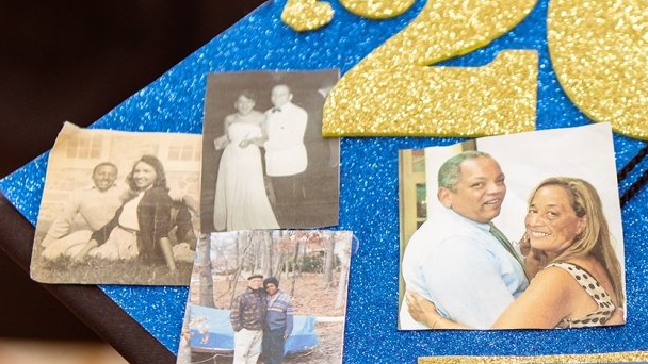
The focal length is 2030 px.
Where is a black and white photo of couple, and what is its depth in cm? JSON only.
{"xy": [118, 208], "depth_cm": 57.3}
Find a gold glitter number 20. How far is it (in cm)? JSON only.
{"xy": [573, 31], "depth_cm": 60.9}
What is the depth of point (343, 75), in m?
0.600
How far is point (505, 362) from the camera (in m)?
0.559
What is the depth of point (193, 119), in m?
0.590
